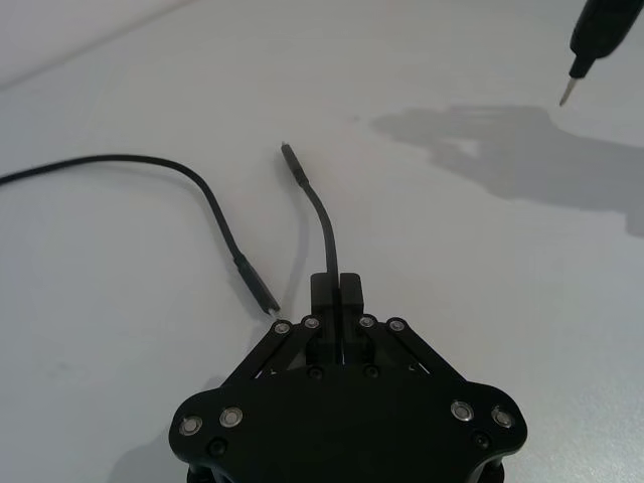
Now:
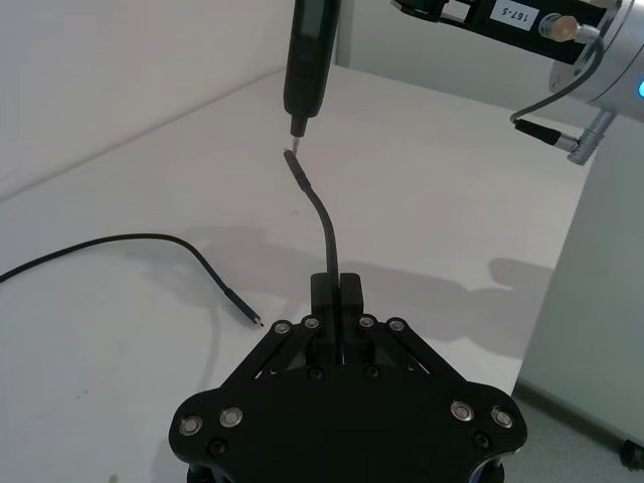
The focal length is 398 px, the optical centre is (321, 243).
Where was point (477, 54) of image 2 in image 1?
out of view
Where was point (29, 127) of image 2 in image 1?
out of view
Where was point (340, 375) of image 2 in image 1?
on the gripper
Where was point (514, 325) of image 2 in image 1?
out of view
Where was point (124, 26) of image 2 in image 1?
out of view
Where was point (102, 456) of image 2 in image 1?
[82, 453]
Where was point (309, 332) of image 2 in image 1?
on the gripper
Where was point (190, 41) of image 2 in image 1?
out of view
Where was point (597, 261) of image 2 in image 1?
out of view
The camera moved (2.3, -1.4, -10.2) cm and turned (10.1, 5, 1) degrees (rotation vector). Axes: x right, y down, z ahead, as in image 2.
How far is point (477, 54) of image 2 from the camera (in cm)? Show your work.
Match in image 1: out of view, so can't triangulate
Depth ≈ 68.4 cm
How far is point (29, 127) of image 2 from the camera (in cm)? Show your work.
Match in image 1: out of view, so can't triangulate
Depth ≈ 40.9 cm
